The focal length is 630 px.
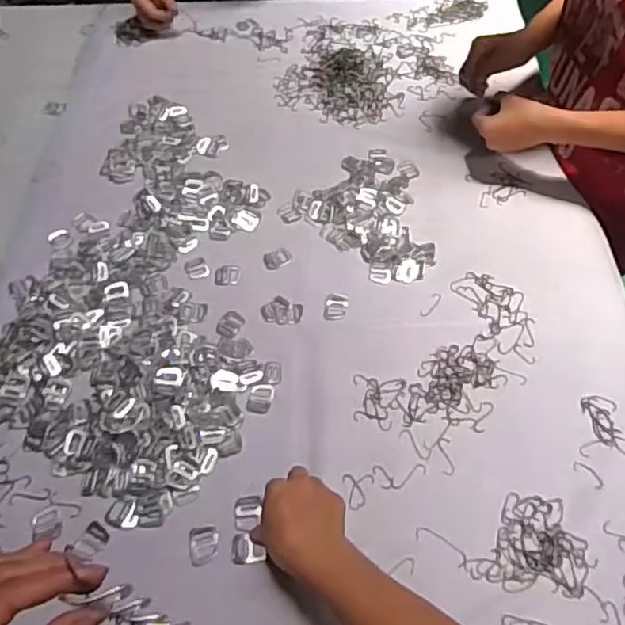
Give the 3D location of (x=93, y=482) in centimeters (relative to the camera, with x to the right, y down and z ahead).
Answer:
(-21.3, 16.6, 67.7)

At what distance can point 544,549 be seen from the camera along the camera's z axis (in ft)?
1.97

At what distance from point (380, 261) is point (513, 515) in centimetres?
33.9

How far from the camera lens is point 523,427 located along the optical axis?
0.67 metres

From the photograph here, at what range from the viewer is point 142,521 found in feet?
2.15

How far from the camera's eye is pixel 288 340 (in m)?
0.75

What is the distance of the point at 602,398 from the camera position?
67.4 centimetres

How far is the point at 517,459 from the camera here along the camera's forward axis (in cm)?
65.3

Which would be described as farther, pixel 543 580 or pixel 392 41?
pixel 392 41

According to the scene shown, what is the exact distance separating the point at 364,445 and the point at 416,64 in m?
0.68

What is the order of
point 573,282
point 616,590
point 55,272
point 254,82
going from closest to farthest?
point 616,590, point 573,282, point 55,272, point 254,82

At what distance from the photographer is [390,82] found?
1.01 metres

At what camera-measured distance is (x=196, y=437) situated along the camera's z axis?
68.3cm

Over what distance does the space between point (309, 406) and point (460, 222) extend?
32.4 centimetres

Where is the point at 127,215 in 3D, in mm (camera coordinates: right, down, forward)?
(-246, -134, 880)

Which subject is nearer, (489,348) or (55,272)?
(489,348)

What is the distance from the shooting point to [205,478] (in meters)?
0.67

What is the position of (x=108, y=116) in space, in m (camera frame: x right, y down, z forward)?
(-0.314, -0.309, 1.003)

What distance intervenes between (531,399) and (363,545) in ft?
0.78

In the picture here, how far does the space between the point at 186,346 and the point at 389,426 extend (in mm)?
251

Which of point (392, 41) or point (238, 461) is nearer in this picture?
point (238, 461)

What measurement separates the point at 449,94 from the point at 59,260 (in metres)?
0.63

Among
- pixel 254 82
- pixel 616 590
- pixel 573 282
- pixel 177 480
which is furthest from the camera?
pixel 254 82
